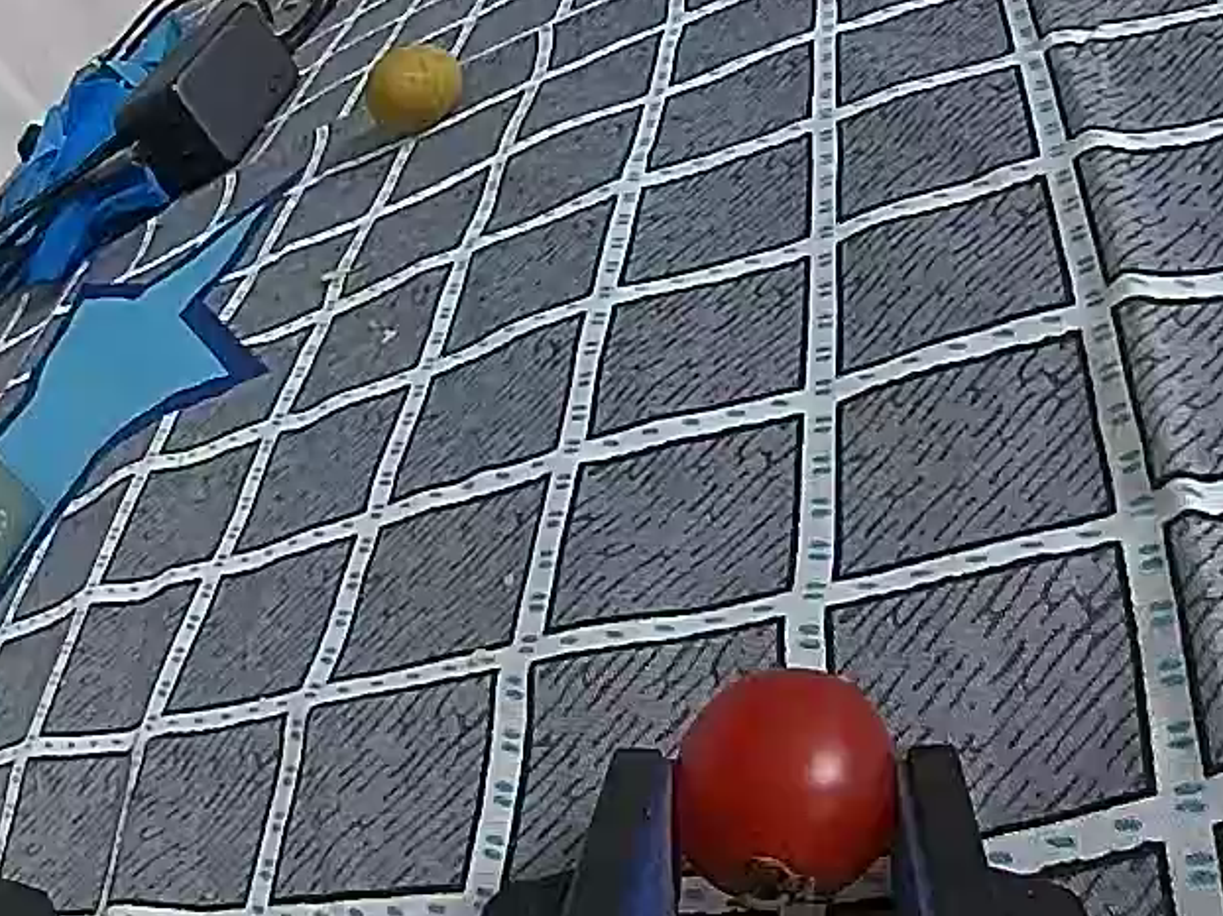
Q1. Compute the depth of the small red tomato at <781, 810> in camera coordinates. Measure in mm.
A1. 108 mm

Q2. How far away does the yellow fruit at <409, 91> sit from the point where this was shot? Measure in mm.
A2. 314 mm

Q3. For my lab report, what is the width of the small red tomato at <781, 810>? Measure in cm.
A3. 2.1 cm

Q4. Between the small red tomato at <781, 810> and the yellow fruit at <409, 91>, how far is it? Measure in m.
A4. 0.268 m

